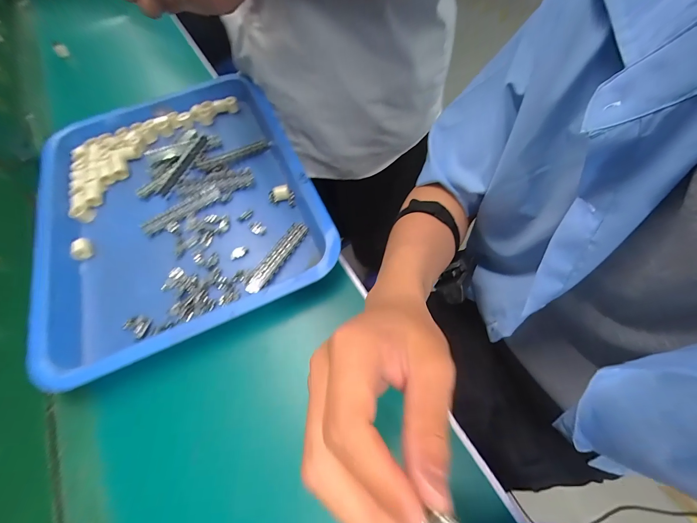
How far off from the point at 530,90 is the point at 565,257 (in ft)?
0.446

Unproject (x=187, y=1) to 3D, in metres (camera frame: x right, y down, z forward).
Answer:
(-0.154, -0.250, 0.283)

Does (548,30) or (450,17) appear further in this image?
(450,17)

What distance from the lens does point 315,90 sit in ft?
1.316

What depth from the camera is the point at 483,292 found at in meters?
0.415

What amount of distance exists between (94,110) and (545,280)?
105.3 centimetres

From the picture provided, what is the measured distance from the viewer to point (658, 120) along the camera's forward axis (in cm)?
16.6

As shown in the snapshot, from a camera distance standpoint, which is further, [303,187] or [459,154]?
[303,187]

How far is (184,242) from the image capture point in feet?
1.254

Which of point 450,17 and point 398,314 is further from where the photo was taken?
point 450,17

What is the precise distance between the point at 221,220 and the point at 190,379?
201 millimetres

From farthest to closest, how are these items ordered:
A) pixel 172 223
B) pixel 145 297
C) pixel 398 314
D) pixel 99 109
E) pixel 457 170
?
pixel 99 109
pixel 172 223
pixel 145 297
pixel 457 170
pixel 398 314

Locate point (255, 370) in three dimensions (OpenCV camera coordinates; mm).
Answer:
(-115, 134, 363)

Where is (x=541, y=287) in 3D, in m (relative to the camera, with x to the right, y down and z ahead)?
(0.175, 0.024, 0.267)

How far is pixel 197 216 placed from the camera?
39.9 centimetres

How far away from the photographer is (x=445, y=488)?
11.7 cm

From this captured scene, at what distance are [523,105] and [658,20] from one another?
83 millimetres

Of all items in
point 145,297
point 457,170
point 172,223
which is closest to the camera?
point 457,170

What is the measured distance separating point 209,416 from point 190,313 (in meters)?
0.118

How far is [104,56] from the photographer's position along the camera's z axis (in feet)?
2.169

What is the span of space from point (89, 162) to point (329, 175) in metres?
0.381

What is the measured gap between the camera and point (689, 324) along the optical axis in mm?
208

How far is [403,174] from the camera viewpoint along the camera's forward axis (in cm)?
60.7
